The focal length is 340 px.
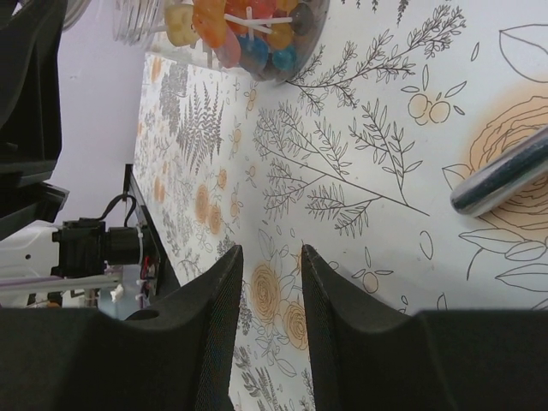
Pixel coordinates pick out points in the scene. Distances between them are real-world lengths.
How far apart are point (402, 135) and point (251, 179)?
5.29 inches

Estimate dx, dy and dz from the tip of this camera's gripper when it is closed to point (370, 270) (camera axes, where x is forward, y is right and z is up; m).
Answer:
(0.001, 0.044, -0.008)

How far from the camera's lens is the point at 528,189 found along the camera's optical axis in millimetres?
99

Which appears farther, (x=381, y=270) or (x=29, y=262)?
(x=29, y=262)

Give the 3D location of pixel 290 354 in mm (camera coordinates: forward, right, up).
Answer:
(201, 10, -87)

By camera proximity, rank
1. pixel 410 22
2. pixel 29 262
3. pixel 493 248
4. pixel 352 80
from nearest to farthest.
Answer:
pixel 493 248
pixel 410 22
pixel 352 80
pixel 29 262

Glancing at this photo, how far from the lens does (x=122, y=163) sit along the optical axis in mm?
785

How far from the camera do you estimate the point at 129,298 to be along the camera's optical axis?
68.9cm

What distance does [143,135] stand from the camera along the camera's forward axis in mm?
649

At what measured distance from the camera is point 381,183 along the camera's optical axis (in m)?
0.15

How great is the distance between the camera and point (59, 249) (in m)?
0.46

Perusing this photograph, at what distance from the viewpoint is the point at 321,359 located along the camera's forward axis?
0.08 m

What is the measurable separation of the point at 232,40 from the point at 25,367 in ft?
0.60

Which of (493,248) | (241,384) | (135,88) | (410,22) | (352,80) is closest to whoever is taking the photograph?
(493,248)

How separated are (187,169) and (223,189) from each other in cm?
11.2

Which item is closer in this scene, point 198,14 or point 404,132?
point 404,132

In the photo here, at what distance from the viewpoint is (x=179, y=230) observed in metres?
0.41

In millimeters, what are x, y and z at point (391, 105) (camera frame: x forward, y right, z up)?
(143, 50, 44)

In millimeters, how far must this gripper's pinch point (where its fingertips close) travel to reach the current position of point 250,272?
105

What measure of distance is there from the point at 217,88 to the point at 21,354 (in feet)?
1.04

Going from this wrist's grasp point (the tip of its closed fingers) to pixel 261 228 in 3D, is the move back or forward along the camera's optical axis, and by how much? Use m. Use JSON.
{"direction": "forward", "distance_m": 0.087}

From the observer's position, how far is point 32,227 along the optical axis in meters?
0.44

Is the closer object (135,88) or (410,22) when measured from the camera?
(410,22)

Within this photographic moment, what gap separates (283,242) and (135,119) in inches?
26.36

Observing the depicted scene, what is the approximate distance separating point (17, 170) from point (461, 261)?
0.16 meters

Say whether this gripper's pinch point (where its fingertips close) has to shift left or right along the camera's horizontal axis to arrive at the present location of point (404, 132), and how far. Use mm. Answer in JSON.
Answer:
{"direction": "right", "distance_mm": 55}

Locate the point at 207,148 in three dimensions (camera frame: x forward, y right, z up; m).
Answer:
(0.336, -0.067, 0.061)
